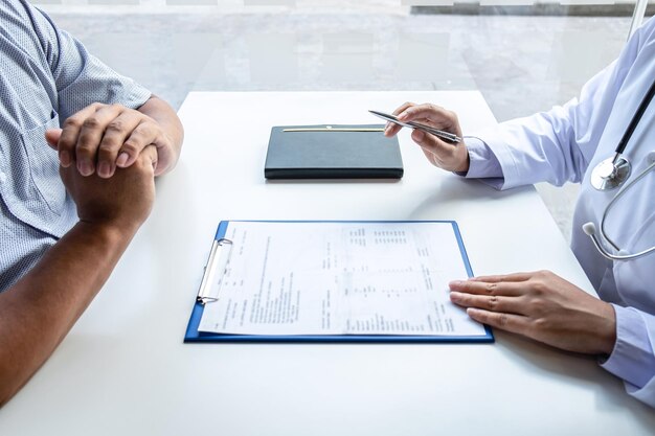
[INFO] the pen at (419, 127) compared to the paper document at (339, 279), nearer: paper document
[INFO] less depth (the closed notebook at (332, 153) vs the spot at pixel (7, 264)): spot at pixel (7, 264)
[INFO] depth at the blue clipboard at (324, 338) (cm): 94.4
[INFO] the spot at pixel (337, 196) vs the spot at pixel (534, 301) nearer: spot at pixel (534, 301)
